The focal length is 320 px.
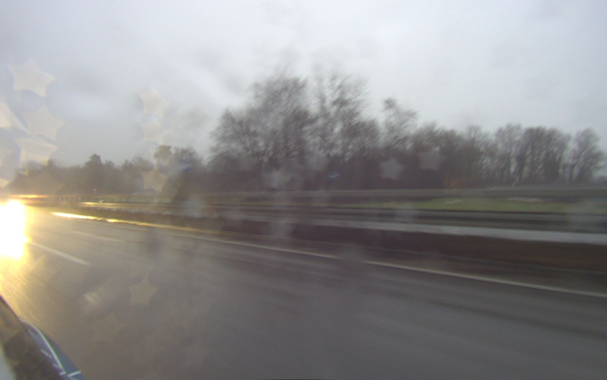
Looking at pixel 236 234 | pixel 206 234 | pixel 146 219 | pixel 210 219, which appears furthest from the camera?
pixel 146 219

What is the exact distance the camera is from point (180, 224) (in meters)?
13.7

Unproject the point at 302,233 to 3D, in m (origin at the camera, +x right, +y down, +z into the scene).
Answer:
(0.12, 1.31, 9.45)

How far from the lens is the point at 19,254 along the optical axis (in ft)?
26.3

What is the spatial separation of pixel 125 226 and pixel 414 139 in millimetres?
13374

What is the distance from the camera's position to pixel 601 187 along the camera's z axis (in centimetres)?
579

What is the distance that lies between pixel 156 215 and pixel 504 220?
1631cm

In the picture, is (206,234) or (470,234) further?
(206,234)

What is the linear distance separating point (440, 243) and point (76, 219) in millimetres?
20731

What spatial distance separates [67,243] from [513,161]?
1228cm

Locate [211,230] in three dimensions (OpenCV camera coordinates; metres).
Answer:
(-3.19, 1.47, 11.49)

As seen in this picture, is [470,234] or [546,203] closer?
[546,203]

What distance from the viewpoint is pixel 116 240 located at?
10.4 meters

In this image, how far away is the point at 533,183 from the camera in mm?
6431

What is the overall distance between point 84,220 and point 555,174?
73.0 ft

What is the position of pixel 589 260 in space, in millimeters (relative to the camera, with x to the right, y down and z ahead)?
(4992, 1188, 5416)

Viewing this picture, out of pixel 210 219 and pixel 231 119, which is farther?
pixel 210 219

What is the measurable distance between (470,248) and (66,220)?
21495mm

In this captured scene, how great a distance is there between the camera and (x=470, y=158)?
23.2ft

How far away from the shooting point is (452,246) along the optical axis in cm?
692

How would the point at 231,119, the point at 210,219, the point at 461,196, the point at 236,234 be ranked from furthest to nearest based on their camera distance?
the point at 210,219 → the point at 236,234 → the point at 461,196 → the point at 231,119

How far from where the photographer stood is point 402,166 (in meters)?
8.19

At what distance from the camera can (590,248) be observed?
604 cm
